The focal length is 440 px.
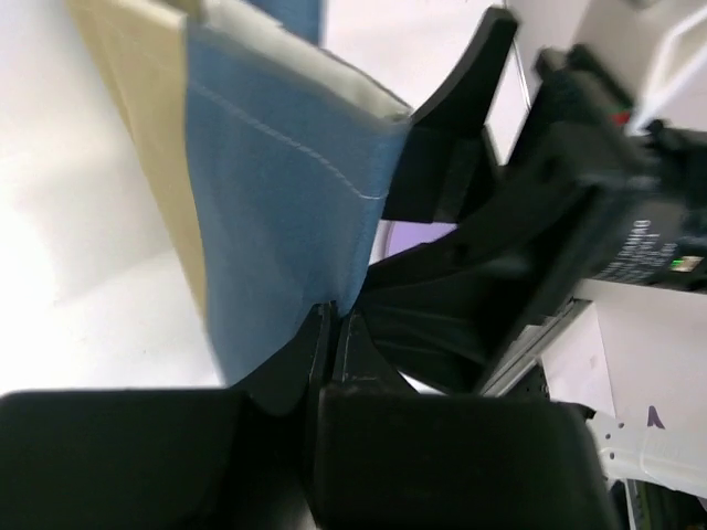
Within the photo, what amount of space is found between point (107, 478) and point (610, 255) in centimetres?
16.4

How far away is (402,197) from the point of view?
8.56 inches

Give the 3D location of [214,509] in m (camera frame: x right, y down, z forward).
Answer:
(-0.013, 0.022, 0.040)

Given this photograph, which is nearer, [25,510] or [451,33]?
[25,510]

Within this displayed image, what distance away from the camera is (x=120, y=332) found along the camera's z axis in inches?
13.58

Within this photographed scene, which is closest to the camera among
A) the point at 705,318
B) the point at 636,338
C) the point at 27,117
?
the point at 27,117

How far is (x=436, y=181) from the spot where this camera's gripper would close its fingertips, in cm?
9.7

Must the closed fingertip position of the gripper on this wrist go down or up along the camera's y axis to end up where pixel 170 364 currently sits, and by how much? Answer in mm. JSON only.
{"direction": "down", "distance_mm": 65}

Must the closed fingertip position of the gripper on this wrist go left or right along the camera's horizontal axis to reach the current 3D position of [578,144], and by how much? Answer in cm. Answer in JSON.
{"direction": "right", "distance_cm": 5.8}

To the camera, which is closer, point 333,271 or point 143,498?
point 143,498

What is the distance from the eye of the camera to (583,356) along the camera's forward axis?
2.514 feet

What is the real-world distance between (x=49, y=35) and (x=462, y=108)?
30.5 cm

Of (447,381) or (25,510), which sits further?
(447,381)

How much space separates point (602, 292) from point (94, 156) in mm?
778

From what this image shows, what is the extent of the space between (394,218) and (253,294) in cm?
8.6

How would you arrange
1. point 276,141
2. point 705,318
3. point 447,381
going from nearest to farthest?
point 276,141
point 447,381
point 705,318

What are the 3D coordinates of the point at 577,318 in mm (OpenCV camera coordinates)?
(388, 86, 748)

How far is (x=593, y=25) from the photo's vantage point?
14.3cm

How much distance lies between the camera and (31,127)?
30.2 cm

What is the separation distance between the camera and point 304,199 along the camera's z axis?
13.4 cm

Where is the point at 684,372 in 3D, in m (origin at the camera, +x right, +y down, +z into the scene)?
(0.551, 0.172, 0.714)

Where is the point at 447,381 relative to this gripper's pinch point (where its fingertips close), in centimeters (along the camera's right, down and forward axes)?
(4.1, 2.5, 1.3)

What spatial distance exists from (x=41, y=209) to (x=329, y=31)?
314 mm

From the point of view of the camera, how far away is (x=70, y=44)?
0.312 metres

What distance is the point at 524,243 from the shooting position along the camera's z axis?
0.366 feet

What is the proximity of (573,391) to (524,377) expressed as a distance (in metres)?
0.161

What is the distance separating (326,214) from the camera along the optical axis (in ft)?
0.424
